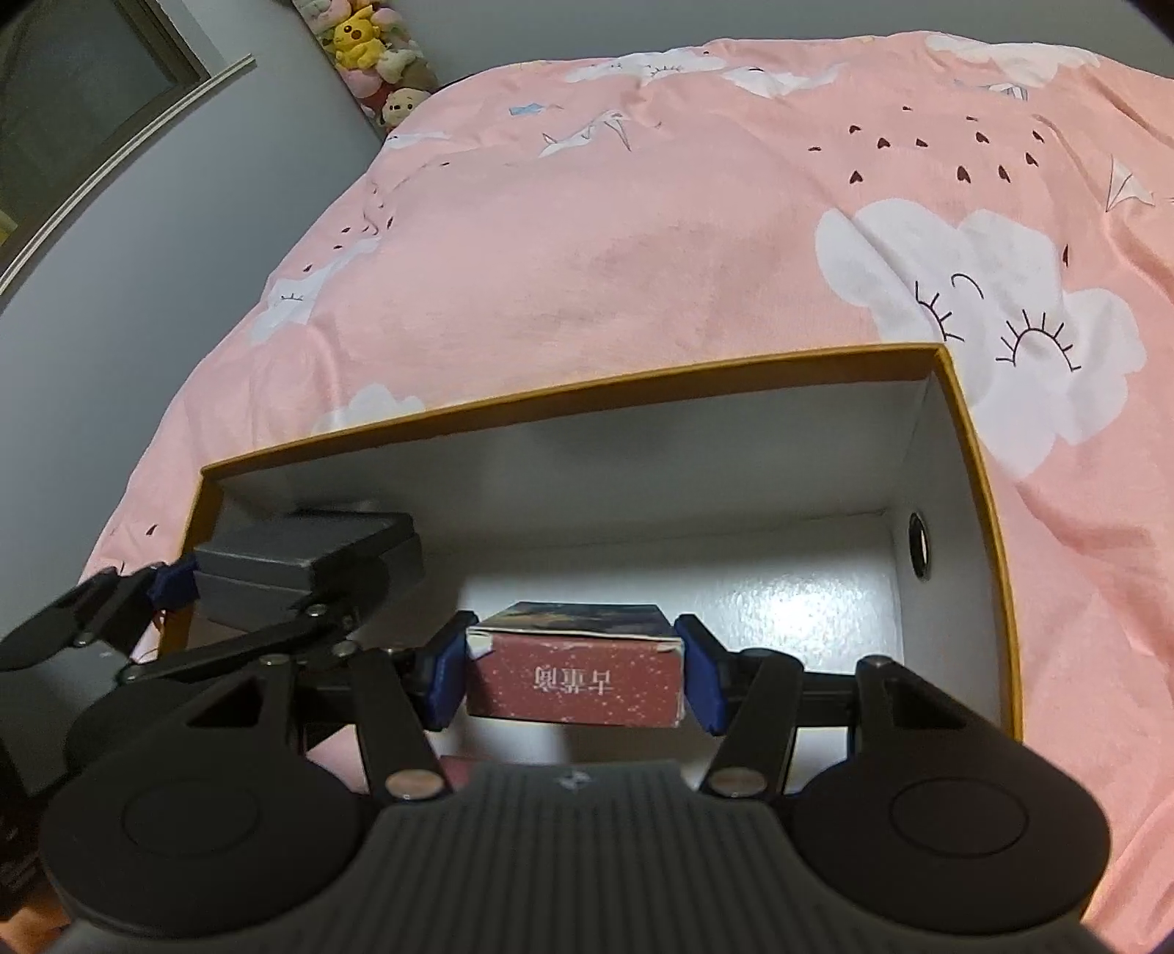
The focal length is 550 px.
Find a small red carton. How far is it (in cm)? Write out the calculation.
Position in the image: (593, 664)
Edges: (468, 662), (682, 666)
Apparent span = sqrt((682 - 468)**2 + (666 - 662)**2) = 214 px
True span ~ 4.6 cm
Depth = focal length * true span / apparent span = 550 * 4.6 / 214 = 11.8 cm
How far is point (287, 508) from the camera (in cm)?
21.6
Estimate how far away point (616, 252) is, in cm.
26.3
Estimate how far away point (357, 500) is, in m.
0.218
